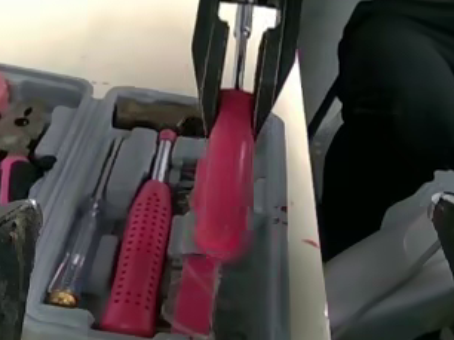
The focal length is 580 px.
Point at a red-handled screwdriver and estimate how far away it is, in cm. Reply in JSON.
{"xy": [134, 296], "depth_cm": 25.4}
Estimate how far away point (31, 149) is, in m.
0.337
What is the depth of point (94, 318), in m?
0.247
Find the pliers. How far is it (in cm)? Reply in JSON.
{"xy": [6, 155], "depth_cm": 32.4}
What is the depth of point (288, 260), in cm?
28.7
